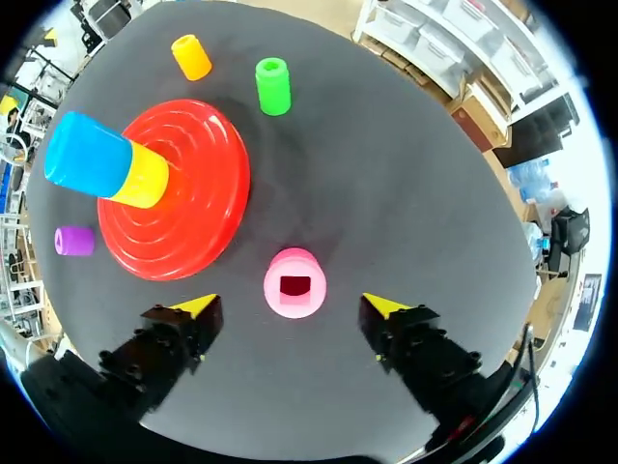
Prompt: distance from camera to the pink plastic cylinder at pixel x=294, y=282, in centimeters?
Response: Depth: 11.3 cm.

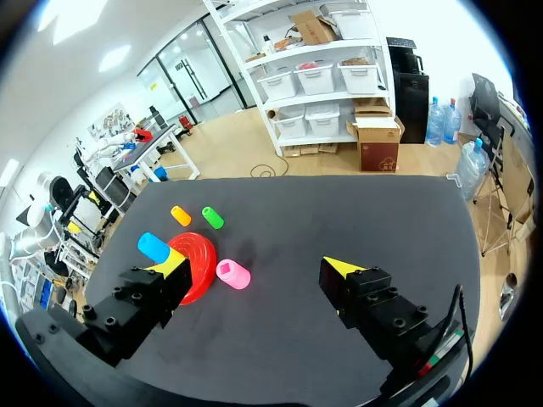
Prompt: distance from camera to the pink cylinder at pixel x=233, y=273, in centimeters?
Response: Depth: 25.5 cm.

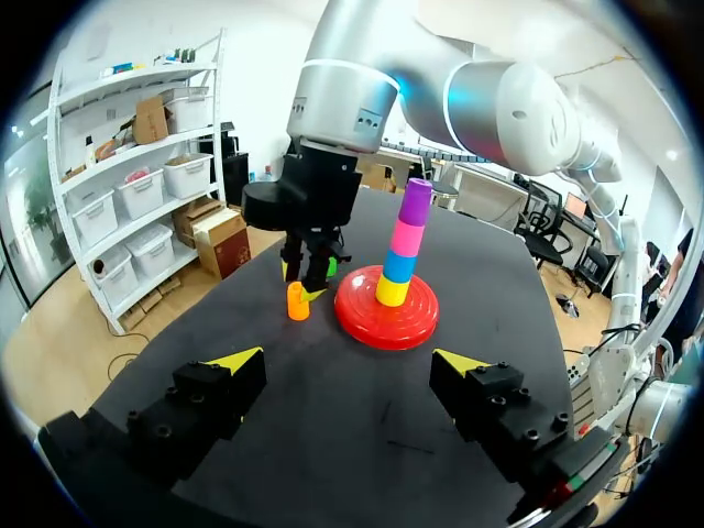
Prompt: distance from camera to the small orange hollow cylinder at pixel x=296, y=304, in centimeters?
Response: Depth: 32.3 cm.

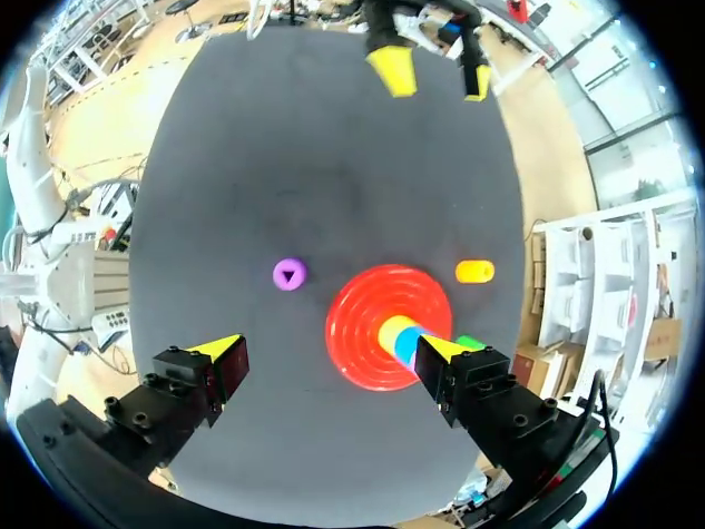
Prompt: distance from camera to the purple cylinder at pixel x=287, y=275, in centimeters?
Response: Depth: 23.7 cm.

